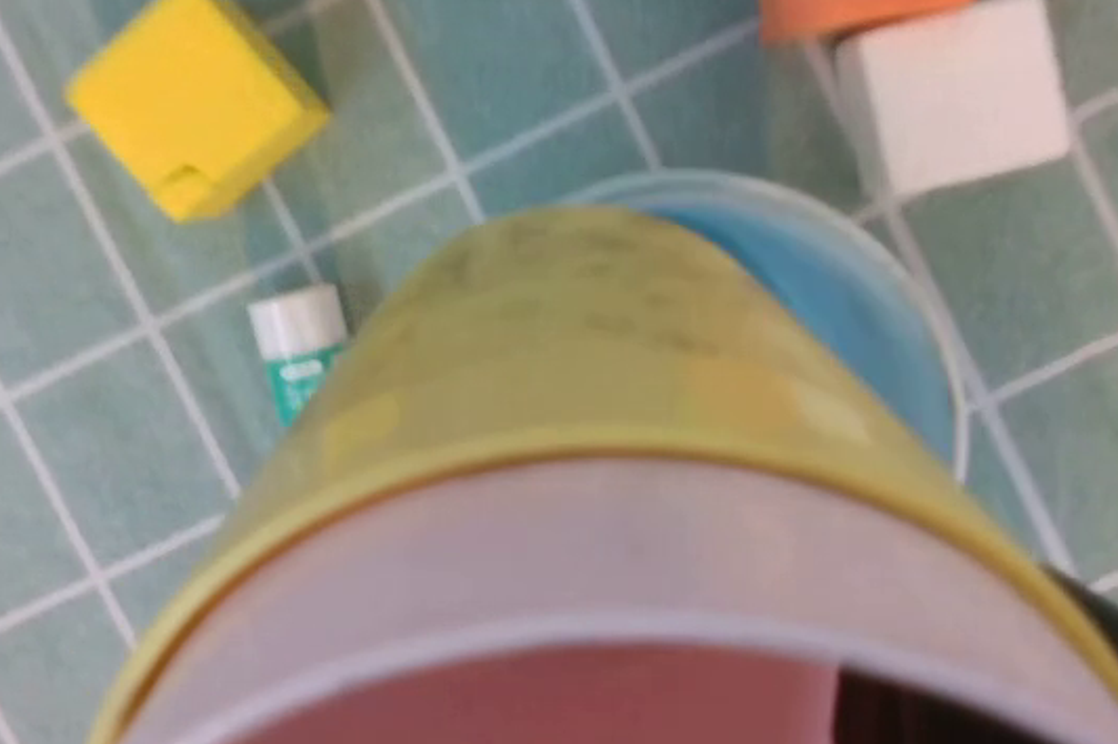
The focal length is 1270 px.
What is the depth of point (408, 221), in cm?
27.4
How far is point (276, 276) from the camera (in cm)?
27.8
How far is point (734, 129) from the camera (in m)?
0.27
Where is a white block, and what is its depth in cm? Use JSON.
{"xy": [955, 89], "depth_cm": 23.6}
